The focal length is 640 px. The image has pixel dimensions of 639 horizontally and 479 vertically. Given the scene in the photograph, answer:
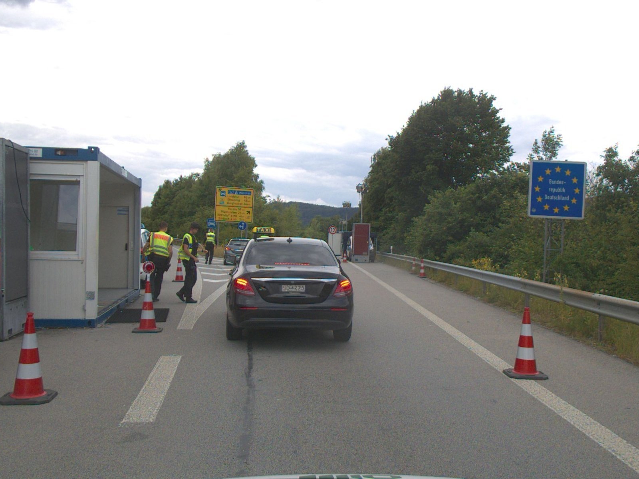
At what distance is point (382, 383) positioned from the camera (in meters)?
6.94

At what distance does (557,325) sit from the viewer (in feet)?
39.6

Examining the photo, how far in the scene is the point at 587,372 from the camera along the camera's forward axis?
25.2 feet

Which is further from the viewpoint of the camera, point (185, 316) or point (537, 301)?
point (537, 301)

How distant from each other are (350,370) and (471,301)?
9.59m

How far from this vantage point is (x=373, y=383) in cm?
695

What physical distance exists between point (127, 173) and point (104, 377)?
752cm

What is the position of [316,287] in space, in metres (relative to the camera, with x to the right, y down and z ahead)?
(-0.05, 0.62, 8.63)

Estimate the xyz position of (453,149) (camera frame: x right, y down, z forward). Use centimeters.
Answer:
(925, -593, 4468)

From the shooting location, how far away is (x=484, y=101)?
155 feet

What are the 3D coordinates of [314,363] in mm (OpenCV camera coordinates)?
(-62, 1428, 7831)

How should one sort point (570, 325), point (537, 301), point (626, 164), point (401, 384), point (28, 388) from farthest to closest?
point (626, 164), point (537, 301), point (570, 325), point (401, 384), point (28, 388)

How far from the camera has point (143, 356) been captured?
8.05 m

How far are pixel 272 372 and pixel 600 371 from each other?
395 centimetres

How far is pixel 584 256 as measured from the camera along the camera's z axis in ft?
56.8

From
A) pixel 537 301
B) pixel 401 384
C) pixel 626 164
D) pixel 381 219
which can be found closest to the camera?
pixel 401 384

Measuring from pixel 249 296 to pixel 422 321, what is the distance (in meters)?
4.58

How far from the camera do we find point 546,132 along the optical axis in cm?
3466

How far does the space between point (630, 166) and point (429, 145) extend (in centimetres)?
2525

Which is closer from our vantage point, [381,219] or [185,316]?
[185,316]

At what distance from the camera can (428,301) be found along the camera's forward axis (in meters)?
16.3

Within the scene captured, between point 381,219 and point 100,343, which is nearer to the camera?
point 100,343

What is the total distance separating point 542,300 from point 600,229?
4.80 metres
